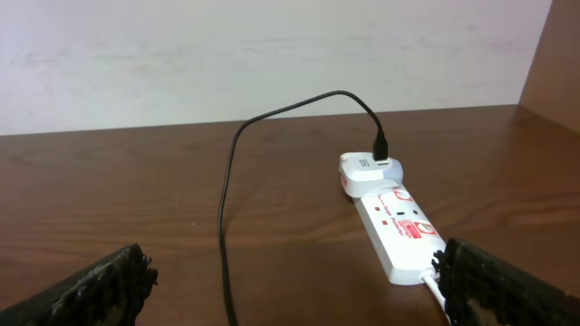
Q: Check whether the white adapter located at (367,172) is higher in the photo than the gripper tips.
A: yes
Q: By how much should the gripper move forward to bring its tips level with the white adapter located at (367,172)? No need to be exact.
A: 23 cm
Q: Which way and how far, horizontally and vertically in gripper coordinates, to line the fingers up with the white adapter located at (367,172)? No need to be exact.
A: 9 cm right / 8 cm down
